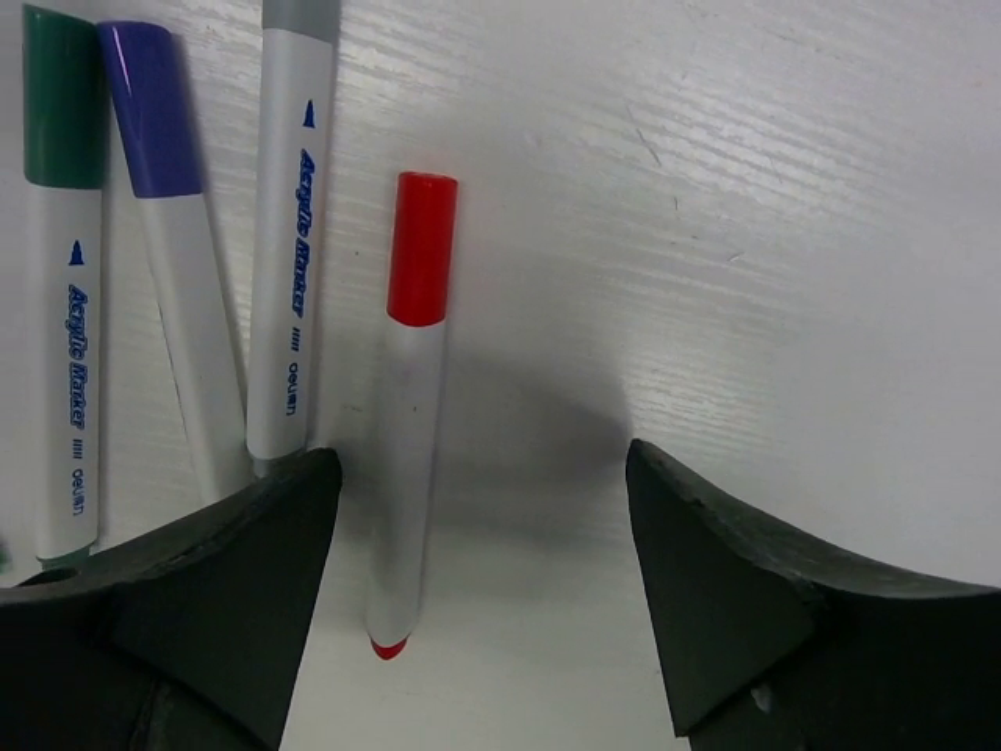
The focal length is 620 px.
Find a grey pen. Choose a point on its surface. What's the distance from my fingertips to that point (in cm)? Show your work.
Where the fingertips would meet: at (481, 460), depth ≈ 14.9 cm
Grey pen: at (301, 27), depth ≈ 11.0 cm
Forward = object depth - fingertip depth = 11.0 - 14.9 = -3.9 cm
Right of the fingertips ≈ -3.1 cm
Down from the fingertips ≈ -8.3 cm
Straight-line distance = √(forward² + right² + down²) = √((-3.9)² + (-3.1)² + (-8.3)²) = 9.7 cm
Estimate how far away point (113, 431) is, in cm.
14.1
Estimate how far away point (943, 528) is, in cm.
16.7
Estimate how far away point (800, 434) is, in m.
0.153
